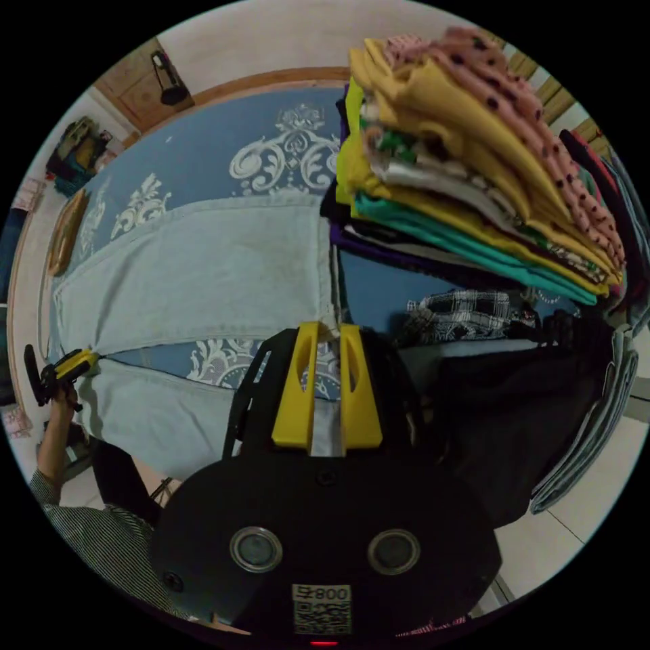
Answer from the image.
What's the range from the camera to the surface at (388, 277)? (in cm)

30.0 cm

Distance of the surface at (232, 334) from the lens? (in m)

0.303 m

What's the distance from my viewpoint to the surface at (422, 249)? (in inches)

9.4 in

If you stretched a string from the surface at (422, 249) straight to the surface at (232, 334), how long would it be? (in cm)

33.0 cm

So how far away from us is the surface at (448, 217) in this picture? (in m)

0.151 m

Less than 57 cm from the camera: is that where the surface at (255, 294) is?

yes

